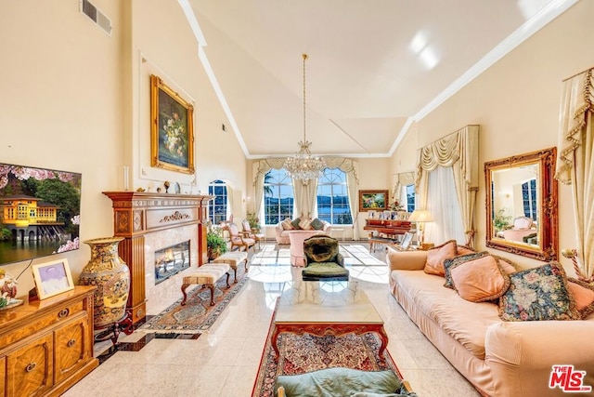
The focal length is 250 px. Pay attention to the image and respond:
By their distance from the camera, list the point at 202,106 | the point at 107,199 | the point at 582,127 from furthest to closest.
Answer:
1. the point at 202,106
2. the point at 107,199
3. the point at 582,127

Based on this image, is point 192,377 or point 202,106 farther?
point 202,106

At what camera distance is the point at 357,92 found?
17.9ft

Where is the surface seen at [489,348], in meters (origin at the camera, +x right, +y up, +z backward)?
(1.46, -1.13, -1.91)

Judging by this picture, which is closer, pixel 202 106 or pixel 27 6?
pixel 27 6

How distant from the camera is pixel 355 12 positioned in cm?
338

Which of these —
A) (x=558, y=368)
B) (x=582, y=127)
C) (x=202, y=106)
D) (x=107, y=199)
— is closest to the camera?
(x=558, y=368)

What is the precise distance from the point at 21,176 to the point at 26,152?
25cm

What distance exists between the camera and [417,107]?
17.7 feet

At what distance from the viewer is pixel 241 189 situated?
942 centimetres

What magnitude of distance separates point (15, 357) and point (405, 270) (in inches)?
174

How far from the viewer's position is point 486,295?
2709mm

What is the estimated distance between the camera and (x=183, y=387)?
220 cm

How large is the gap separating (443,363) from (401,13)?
404 cm

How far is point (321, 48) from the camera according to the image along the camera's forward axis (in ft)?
14.3

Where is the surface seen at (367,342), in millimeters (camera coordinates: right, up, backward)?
(798, -1639, -2871)

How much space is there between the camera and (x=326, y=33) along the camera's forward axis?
3.94 metres

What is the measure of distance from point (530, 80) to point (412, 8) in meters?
1.57

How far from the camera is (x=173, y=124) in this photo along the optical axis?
14.7ft

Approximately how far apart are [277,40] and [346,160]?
244 inches

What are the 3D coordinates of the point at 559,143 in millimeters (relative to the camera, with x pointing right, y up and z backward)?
(2440, 510, -2346)

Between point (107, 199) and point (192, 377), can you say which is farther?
point (107, 199)

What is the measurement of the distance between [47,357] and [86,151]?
6.80 ft
